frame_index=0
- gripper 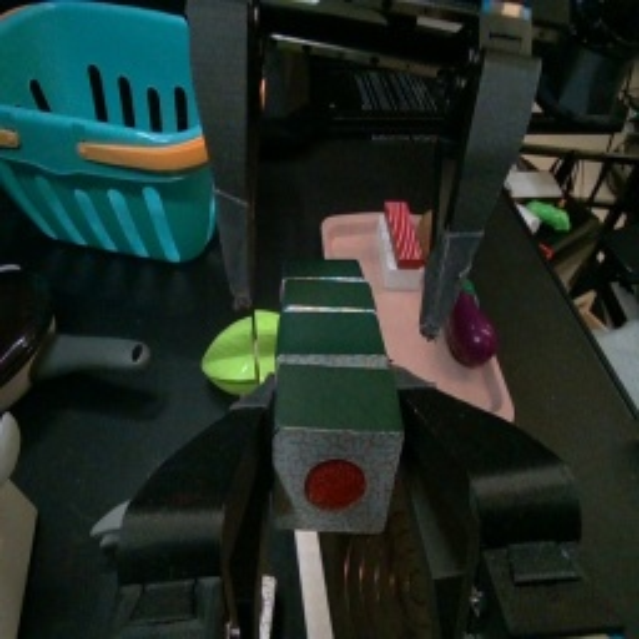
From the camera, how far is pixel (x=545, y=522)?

7.2 cm.

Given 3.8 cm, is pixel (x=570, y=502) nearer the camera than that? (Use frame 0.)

No.

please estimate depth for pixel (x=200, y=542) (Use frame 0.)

6.9 cm.

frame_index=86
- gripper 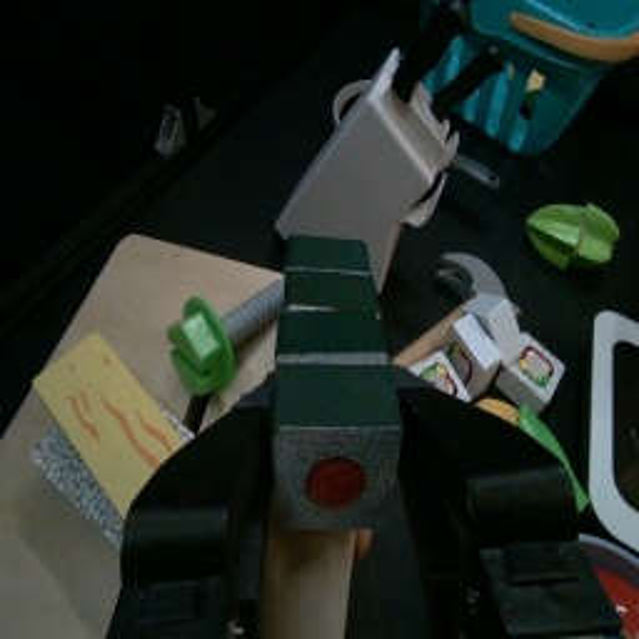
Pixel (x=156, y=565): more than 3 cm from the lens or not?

Yes.

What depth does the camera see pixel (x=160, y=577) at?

6.9 cm.

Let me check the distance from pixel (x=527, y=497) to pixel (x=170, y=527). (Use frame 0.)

6.6 cm.

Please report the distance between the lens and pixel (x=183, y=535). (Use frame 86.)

6.9 cm.

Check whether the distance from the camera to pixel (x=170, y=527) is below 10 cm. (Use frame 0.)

Yes.

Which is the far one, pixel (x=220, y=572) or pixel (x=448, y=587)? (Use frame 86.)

Pixel (x=448, y=587).

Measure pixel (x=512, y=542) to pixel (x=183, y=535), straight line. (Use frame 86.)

6.0 cm.

